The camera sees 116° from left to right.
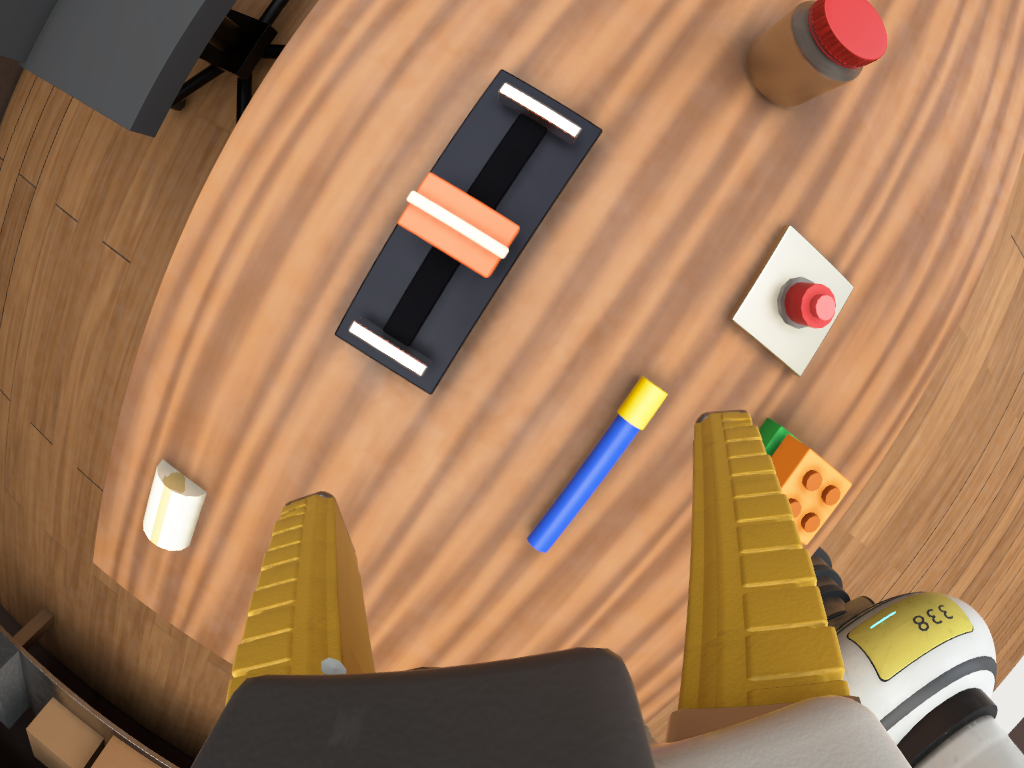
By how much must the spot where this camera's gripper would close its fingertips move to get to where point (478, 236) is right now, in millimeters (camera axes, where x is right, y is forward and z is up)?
(-23, 141, 129)

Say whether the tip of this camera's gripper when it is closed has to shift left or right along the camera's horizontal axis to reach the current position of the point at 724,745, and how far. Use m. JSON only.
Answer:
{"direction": "right", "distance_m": 0.019}

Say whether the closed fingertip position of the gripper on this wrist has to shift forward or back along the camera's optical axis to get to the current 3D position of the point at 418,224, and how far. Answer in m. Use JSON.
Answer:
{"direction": "forward", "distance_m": 0.142}

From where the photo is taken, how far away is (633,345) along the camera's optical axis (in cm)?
39.8

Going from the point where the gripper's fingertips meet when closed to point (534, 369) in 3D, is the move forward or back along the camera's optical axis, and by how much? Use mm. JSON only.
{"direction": "forward", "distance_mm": 237}

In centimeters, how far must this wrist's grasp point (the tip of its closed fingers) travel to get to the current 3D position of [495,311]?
24.5

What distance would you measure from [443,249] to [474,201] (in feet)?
0.120

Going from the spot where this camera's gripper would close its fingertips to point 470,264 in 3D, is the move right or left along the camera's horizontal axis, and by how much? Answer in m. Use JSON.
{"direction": "left", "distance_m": 0.028}

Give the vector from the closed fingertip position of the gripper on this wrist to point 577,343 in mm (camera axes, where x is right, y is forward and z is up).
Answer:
(50, 232, 69)

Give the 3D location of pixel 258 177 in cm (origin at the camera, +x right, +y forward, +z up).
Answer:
(-21.3, 36.1, 17.3)

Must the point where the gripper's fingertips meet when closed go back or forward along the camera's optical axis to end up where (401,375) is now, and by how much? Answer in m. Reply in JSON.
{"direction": "forward", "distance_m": 0.212}

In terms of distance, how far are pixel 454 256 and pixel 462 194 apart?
40 mm

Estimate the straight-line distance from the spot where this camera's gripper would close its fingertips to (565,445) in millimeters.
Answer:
257

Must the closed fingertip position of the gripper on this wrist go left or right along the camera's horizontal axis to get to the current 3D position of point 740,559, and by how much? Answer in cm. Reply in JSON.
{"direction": "right", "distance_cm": 3.9}

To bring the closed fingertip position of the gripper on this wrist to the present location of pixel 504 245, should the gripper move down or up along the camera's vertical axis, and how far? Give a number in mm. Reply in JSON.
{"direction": "up", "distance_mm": 124}

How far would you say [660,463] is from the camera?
0.423m

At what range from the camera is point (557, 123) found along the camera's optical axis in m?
0.312

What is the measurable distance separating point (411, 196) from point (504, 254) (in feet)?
0.231

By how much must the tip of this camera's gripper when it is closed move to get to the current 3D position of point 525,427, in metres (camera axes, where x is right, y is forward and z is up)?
(0.009, 0.249, 0.001)

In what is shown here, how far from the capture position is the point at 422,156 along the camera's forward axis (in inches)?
14.23
